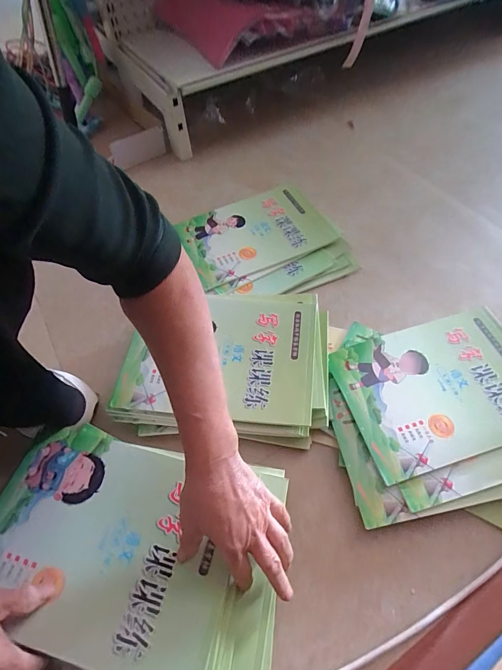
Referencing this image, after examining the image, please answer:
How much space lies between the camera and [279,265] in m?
0.628

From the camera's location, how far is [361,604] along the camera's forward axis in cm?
38.6

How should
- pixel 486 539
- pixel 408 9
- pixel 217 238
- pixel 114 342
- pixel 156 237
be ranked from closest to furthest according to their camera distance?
pixel 156 237
pixel 486 539
pixel 114 342
pixel 217 238
pixel 408 9

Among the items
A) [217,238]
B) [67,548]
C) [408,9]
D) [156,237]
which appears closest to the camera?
[156,237]

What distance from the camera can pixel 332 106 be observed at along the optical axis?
99.3 cm

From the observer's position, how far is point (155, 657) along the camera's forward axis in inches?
12.30

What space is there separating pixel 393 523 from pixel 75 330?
51.8 cm

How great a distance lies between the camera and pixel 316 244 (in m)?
0.638

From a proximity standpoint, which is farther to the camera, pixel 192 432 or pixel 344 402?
pixel 344 402

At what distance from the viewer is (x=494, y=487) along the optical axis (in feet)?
1.363

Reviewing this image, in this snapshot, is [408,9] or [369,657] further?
[408,9]

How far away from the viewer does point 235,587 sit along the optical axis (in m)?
0.346

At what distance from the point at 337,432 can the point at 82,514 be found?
12.05 inches

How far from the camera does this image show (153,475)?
0.397 metres

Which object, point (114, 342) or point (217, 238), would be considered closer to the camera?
point (114, 342)

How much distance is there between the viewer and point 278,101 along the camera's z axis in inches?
39.59

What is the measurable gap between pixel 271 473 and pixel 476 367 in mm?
316

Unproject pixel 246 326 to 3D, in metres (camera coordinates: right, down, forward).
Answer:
(-0.006, -0.012, 0.523)

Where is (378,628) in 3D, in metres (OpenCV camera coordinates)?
(0.132, 0.304, 0.372)

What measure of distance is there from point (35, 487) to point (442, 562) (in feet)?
1.496

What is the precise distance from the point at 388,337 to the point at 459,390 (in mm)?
112

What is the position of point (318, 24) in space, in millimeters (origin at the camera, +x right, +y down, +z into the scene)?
(146, -677, 785)

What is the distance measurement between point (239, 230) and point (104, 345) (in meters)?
0.313
